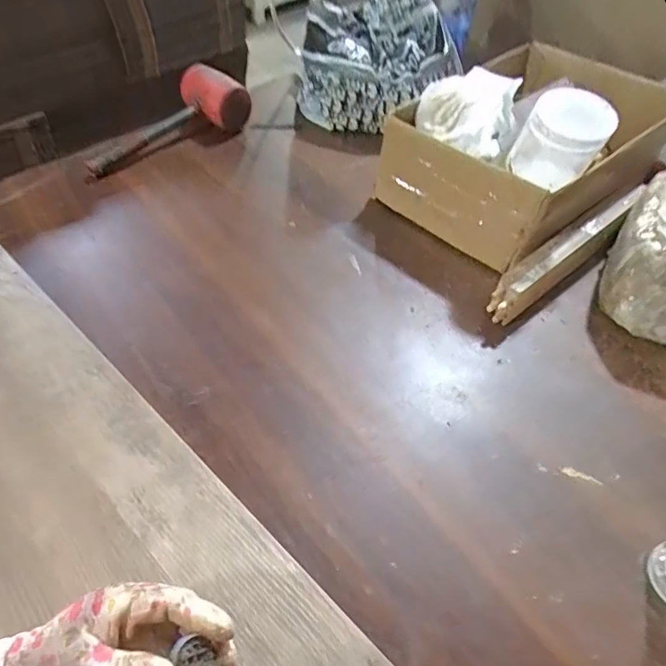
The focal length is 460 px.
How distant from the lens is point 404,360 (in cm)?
56.1

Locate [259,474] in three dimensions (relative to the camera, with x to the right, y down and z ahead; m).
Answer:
(-0.077, 0.147, 0.459)

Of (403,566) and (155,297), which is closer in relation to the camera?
(403,566)

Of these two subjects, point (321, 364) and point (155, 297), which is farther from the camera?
point (155, 297)

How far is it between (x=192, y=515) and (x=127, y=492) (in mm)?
66

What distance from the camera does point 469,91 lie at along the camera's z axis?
63.0cm

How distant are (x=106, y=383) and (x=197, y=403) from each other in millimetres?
102

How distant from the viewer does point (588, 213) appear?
0.64m

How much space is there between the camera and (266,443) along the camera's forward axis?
487 millimetres

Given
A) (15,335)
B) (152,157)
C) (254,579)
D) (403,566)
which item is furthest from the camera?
(152,157)

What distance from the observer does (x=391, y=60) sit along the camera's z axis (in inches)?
31.19

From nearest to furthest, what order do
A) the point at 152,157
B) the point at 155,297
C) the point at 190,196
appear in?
the point at 155,297 → the point at 190,196 → the point at 152,157

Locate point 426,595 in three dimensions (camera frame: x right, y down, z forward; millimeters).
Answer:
(80, 233, 402)

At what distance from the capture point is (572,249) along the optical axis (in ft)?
1.98

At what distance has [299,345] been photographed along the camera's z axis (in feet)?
1.93

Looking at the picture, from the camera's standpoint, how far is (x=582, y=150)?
544mm

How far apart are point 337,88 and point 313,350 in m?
0.47

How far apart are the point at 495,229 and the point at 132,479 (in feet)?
1.71

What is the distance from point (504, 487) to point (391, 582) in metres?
0.15

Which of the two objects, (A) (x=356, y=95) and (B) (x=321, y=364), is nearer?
(B) (x=321, y=364)

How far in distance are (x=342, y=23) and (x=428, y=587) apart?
802 mm

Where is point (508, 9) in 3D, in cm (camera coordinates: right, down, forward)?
(31.0, -58.7, 98.9)

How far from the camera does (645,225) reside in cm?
56.7
